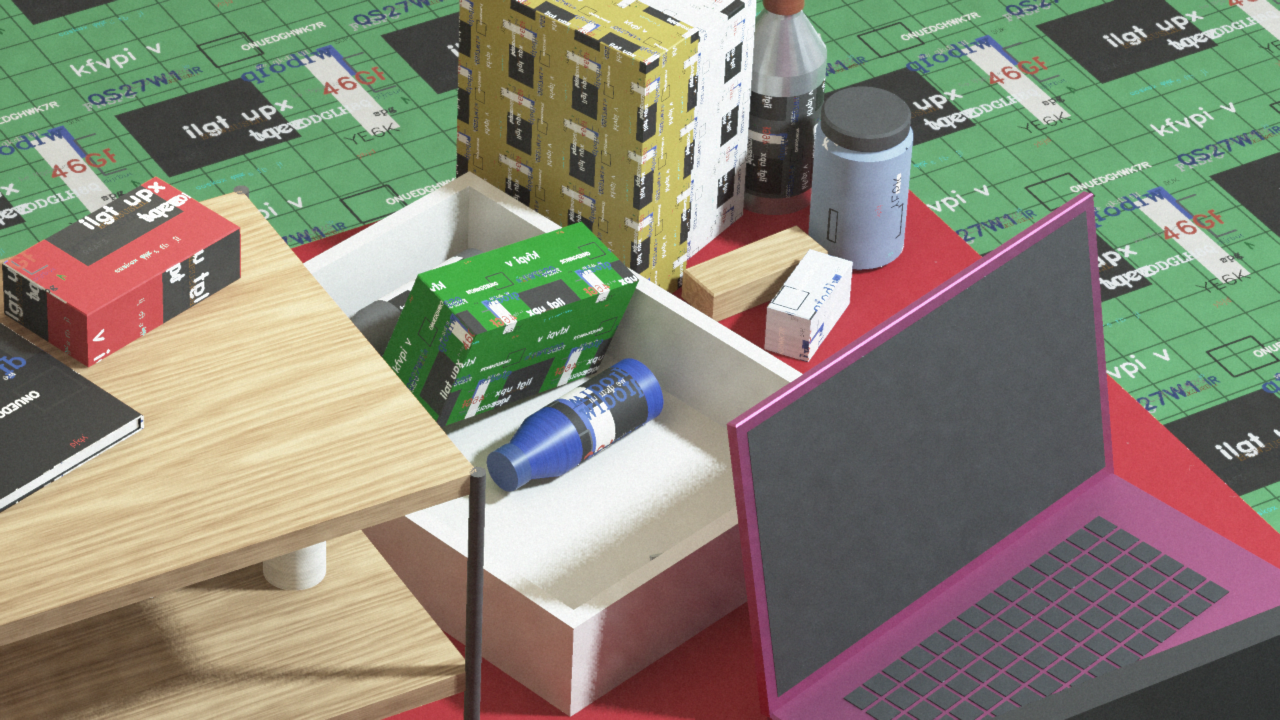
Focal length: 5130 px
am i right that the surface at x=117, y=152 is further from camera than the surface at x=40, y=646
yes

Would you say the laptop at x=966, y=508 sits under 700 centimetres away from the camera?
yes

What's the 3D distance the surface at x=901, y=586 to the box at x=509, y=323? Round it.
32 centimetres

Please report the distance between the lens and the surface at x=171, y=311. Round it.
308 centimetres

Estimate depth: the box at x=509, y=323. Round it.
344 centimetres

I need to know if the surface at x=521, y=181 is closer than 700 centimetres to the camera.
yes

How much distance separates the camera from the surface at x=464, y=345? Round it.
343 centimetres

